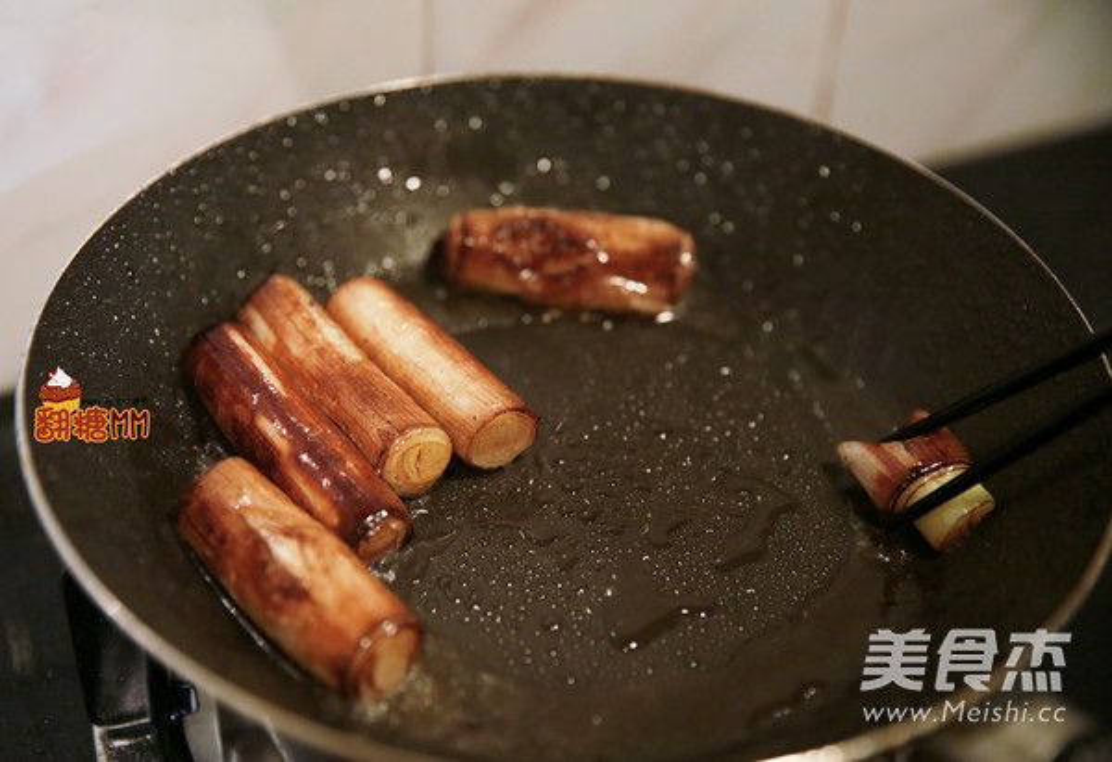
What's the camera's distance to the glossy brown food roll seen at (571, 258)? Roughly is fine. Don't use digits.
Four hundred twenty-five millimetres.
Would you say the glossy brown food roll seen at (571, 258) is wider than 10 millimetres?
Yes.
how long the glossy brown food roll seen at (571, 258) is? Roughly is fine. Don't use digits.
Sixty-three millimetres.
